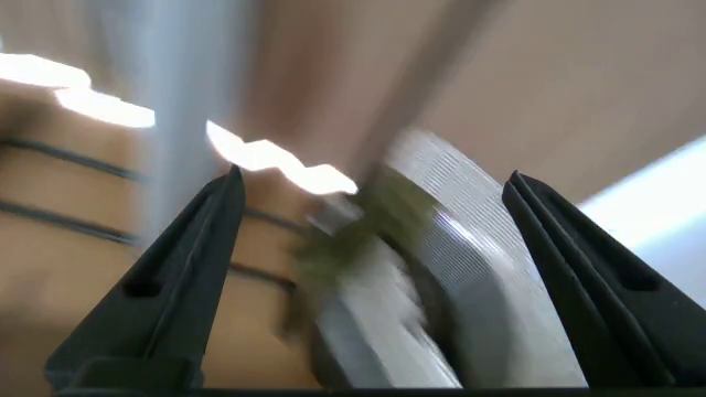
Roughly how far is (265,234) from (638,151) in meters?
0.838

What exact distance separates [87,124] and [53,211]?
216mm

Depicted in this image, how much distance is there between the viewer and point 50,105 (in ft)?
2.527

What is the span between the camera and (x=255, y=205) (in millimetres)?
866

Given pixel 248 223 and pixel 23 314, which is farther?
pixel 248 223

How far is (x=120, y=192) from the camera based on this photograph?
0.740m

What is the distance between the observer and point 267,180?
0.902 metres

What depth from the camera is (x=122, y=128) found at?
80.2cm

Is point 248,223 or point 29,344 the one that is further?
point 248,223

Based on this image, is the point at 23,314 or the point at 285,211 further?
the point at 285,211

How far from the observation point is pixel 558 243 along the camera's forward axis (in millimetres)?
100

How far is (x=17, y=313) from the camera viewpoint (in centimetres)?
58.9

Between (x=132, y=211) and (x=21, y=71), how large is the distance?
420 millimetres

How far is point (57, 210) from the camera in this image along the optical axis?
0.680m

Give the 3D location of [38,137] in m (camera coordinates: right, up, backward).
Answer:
(-0.647, 0.125, -0.727)

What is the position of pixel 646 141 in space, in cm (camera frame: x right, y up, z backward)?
(61.5, 11.7, -73.2)

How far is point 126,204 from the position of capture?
2.399 feet

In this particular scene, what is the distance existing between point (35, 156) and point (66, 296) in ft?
0.997

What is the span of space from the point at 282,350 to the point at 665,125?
0.889 meters

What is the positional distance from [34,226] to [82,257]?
0.102m

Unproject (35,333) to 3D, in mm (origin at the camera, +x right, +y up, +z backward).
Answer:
(-525, -226, -585)
